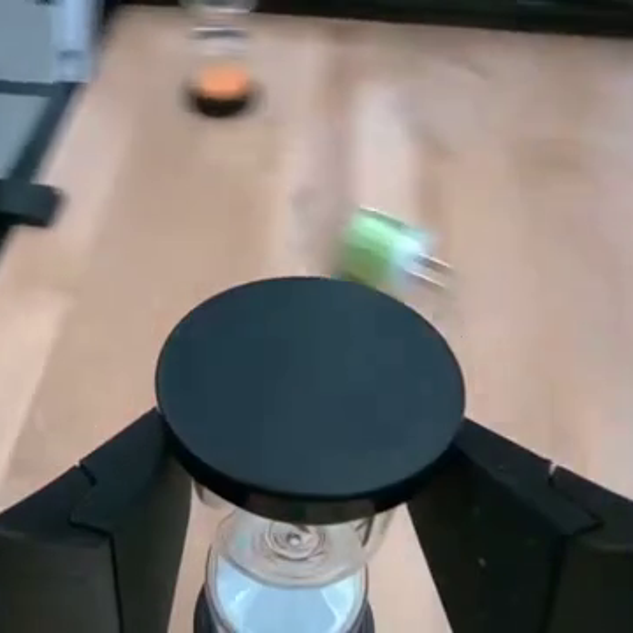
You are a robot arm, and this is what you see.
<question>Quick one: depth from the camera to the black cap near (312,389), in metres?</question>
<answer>around 0.083 metres</answer>
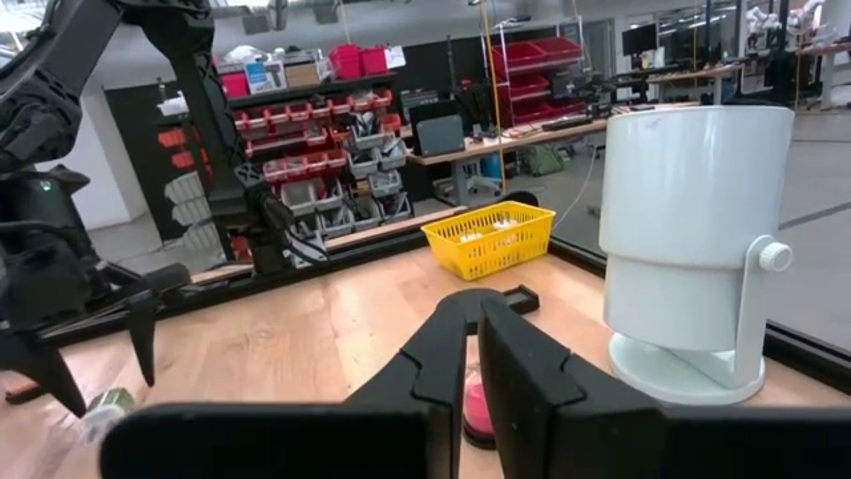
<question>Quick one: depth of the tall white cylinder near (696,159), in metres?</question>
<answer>around 0.250 metres</answer>
